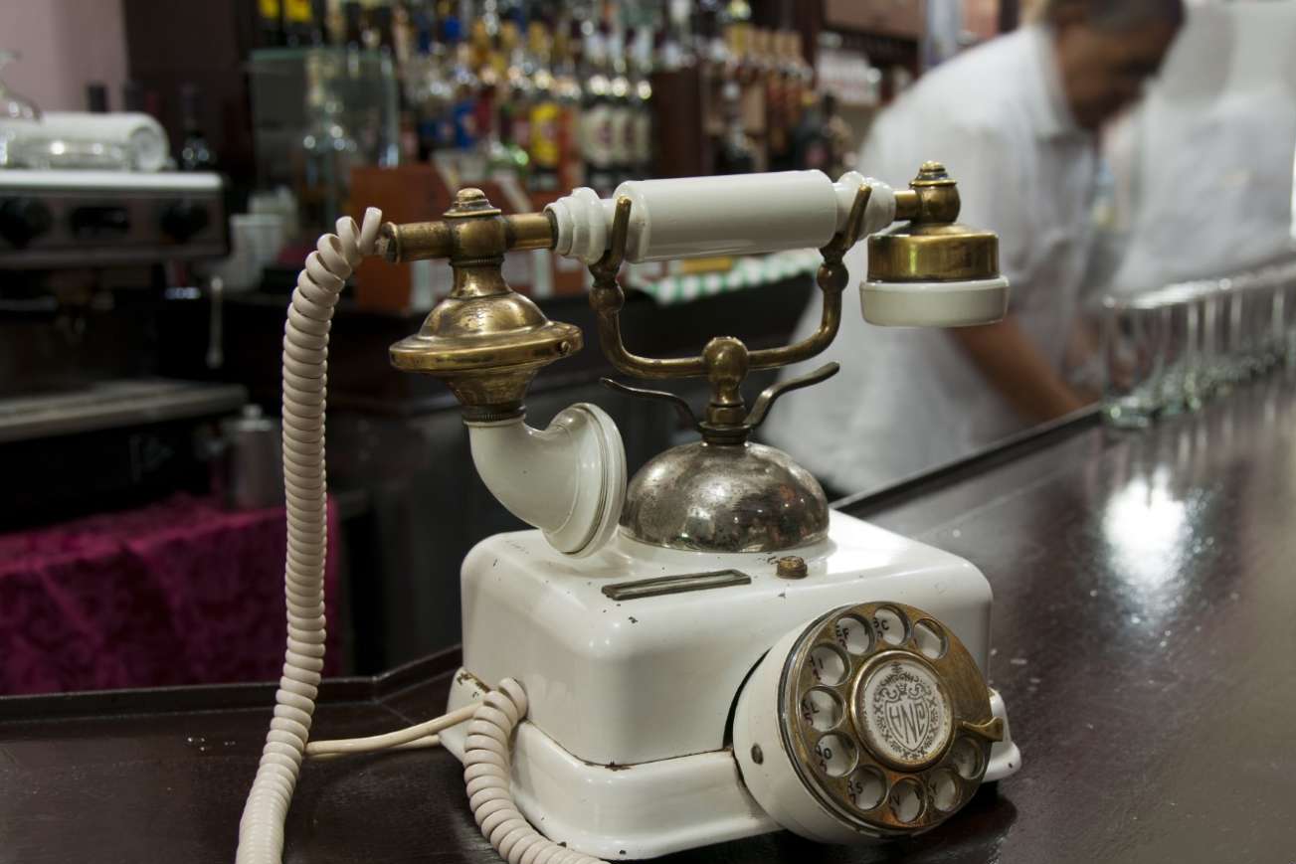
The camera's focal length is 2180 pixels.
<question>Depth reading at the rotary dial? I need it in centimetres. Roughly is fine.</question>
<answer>Looking through the camera, the rotary dial is about 71 centimetres away.</answer>
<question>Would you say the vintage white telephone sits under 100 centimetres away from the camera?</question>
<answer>yes</answer>
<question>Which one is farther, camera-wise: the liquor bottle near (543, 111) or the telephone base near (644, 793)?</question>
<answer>Of the two, the liquor bottle near (543, 111) and the telephone base near (644, 793), the farther is the liquor bottle.</answer>
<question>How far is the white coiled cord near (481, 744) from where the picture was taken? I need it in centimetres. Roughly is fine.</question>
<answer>The scene depth at the white coiled cord near (481, 744) is 74 centimetres.</answer>
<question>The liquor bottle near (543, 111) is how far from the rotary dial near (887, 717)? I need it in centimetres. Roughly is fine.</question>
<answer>From the rotary dial near (887, 717) to the liquor bottle near (543, 111) it is 226 centimetres.</answer>
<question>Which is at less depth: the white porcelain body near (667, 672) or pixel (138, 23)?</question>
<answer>Of the white porcelain body near (667, 672) and pixel (138, 23), the lower depth value goes to the white porcelain body near (667, 672).</answer>
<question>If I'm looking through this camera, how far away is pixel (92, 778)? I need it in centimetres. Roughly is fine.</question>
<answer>The scene depth at pixel (92, 778) is 78 centimetres.</answer>
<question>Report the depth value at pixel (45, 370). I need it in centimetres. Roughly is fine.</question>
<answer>Pixel (45, 370) is at a depth of 211 centimetres.</answer>
